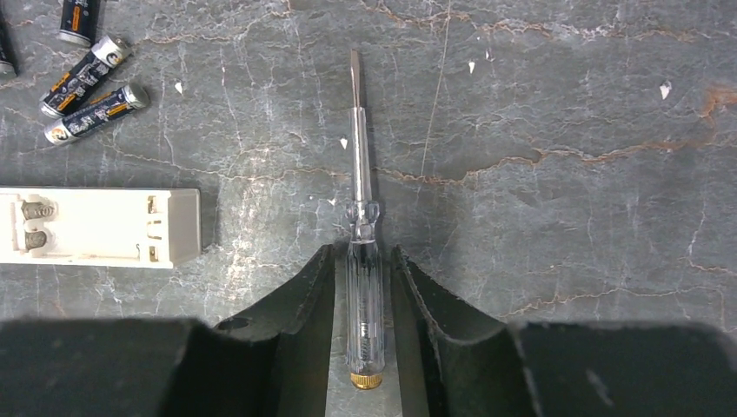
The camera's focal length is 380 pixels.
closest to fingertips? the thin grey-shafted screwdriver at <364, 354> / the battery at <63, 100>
That's the thin grey-shafted screwdriver.
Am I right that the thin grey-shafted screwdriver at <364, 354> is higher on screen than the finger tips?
No.
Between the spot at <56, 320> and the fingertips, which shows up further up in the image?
In the image, the fingertips appear further up.
